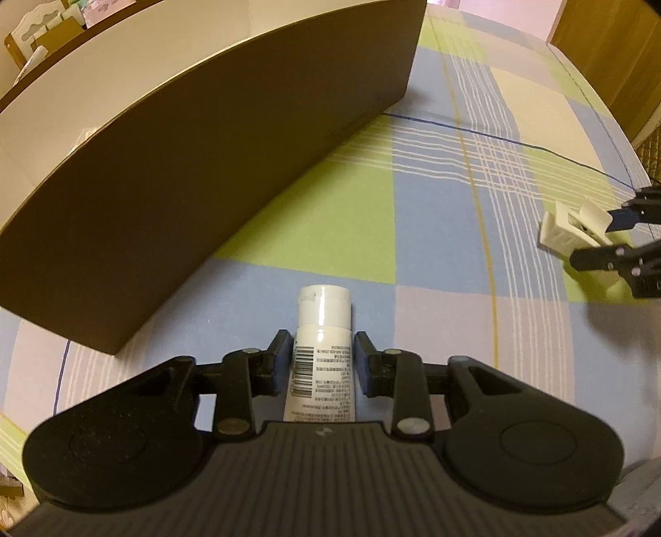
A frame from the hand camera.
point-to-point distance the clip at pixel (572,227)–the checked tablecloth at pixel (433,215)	110 mm
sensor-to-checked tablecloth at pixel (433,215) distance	211 mm
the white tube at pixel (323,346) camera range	132 mm
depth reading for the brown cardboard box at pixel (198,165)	133 mm
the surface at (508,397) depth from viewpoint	63 mm
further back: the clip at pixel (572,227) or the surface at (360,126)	The surface at (360,126)
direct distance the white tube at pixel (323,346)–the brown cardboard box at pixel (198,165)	102 mm
